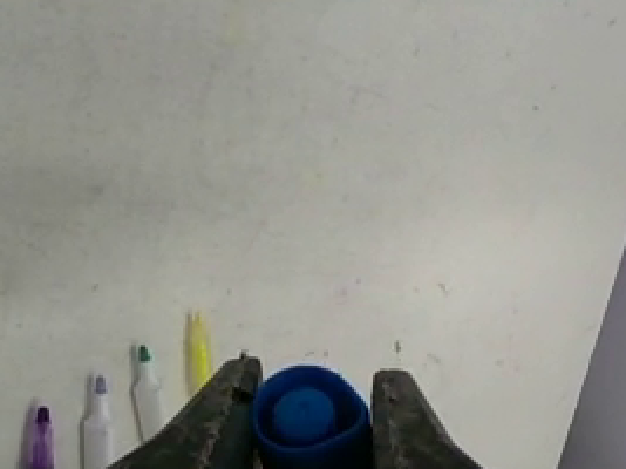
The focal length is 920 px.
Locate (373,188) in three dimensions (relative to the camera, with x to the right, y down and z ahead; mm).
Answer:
(31, -22, 462)

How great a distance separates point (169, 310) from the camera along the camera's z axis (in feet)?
1.275

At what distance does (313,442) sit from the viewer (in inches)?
4.66

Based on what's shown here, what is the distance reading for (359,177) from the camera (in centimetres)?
45.1

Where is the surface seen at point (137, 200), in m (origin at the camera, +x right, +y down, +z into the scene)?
(-0.067, -0.013, 0.360)

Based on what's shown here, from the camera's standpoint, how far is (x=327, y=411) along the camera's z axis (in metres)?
0.124

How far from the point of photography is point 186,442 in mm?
105

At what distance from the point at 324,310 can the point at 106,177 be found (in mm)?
154

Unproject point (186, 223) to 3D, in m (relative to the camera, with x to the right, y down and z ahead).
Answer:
(-0.051, -0.004, 0.381)

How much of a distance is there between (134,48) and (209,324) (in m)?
0.128

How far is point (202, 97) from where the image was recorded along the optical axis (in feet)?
1.204

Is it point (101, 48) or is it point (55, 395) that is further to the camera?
point (55, 395)

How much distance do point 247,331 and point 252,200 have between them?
0.064 meters

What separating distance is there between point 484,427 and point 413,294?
16.5cm

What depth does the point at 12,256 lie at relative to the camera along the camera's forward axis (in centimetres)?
32.8

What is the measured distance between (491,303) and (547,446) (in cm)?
19.9

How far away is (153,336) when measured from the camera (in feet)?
1.268

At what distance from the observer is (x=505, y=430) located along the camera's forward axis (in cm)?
65.1

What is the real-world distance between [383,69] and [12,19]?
0.622 ft
